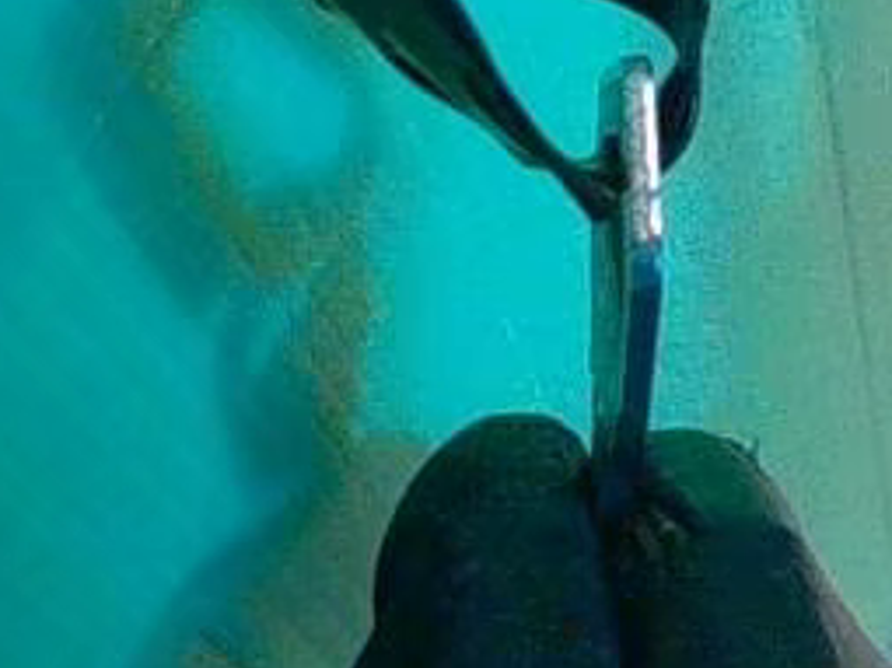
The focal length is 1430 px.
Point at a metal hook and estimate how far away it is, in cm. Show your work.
Location: (627, 236)
Edge pixels: (627, 57), (627, 508)
Size in the image = 508 − 57 = 451 px
Actual size ≈ 2.9 cm
Depth = focal length × actual size / size in the image = 1430 × 2.9 / 451 = 9.2 cm
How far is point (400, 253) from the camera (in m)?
0.11
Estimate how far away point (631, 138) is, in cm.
8.7
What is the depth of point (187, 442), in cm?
9.6
